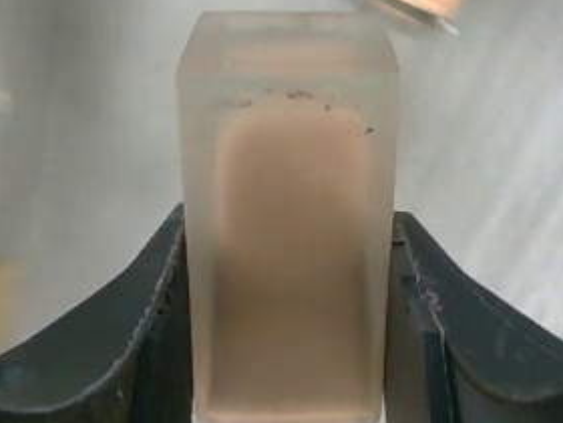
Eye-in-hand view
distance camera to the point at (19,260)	362 mm.
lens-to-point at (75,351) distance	86 mm.
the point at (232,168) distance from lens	119 mm.
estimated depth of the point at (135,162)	329 mm.
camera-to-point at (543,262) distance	292 mm.
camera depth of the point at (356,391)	133 mm.
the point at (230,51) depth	120 mm.
